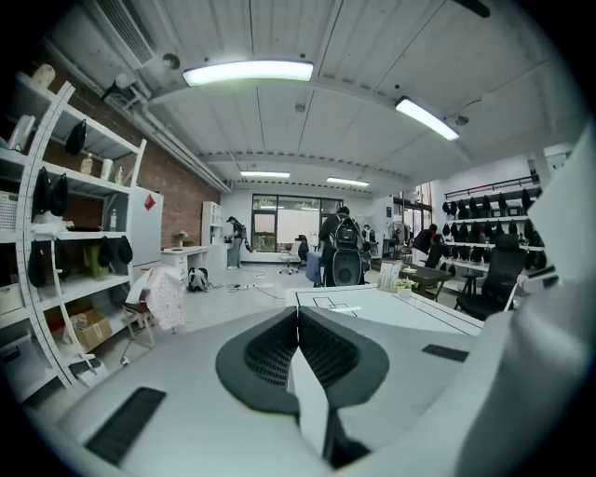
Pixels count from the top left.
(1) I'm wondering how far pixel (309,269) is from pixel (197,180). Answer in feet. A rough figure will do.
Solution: 12 feet
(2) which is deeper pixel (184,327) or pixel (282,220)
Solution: pixel (282,220)
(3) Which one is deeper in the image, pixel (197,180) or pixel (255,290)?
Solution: pixel (197,180)
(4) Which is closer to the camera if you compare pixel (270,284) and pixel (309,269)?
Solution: pixel (309,269)
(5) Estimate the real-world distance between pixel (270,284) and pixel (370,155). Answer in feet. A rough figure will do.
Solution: 12 feet
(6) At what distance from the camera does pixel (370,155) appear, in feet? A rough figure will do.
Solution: 9 feet
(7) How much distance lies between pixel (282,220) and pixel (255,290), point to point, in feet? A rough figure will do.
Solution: 9 feet
